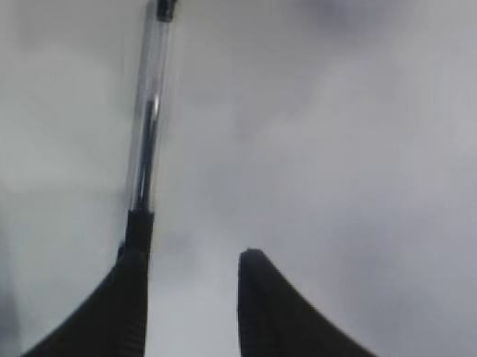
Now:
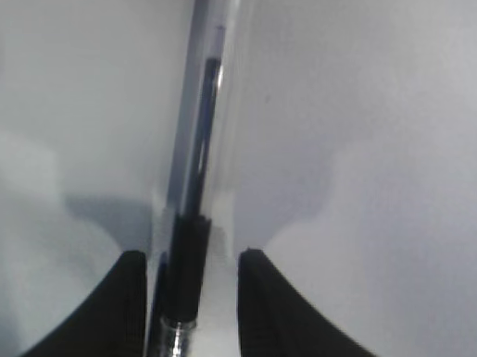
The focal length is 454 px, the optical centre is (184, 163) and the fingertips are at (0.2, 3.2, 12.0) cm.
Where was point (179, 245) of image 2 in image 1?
[129, 227]
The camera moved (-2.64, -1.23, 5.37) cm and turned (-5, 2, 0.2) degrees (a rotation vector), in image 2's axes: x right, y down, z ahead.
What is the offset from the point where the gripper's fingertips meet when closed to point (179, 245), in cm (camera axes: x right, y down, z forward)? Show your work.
Match in image 1: (129, 227)
Lens distortion: small
Without the rotation = (129, 227) rotated by (5, -2, -0.2) degrees = (114, 187)
Parallax in x = 114 - 179 = -65 px
Pixels from centre = 114 - 184 = -70 px
Depth = (focal length * move right - pixels from centre * move ahead) / parallax = (454 * (-2.64) - (-70) * 5.37) / (-65) = (-1198.56 - (-375.9)) / (-65) = -822.66 / (-65) = 12.7 cm
Right of the camera = (x - centre x) * depth / focal length = (179 - 184) * 12.7 / 454 = -0.1 cm
Down from the camera = (y - centre y) * depth / focal length = (245 - 163) * 12.7 / 454 = 2.3 cm
Offset = (right, down, depth) - fingertips = (-0.1, 2.3, 12.7) - (0.2, 3.2, 12.0) = (-0.3, -0.9, 0.7) cm
Would the fingertips close on that exact spot? maybe
